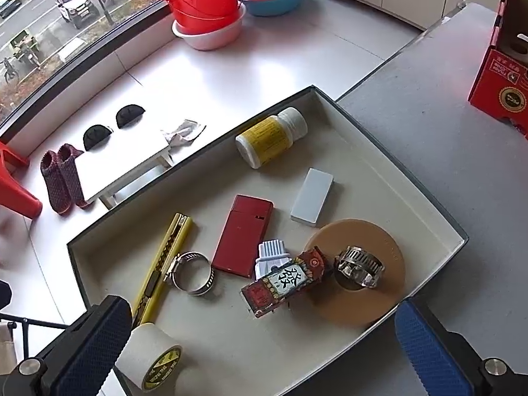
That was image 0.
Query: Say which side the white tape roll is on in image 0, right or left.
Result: Left
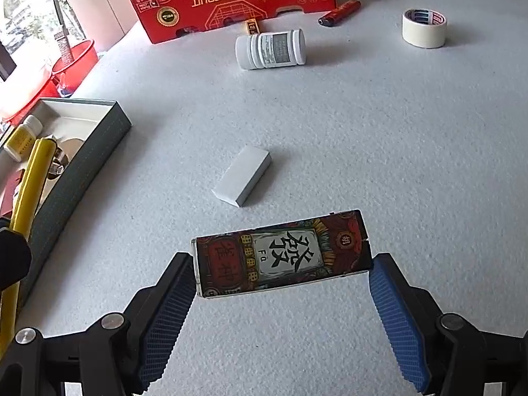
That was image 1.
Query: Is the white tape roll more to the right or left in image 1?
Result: Right
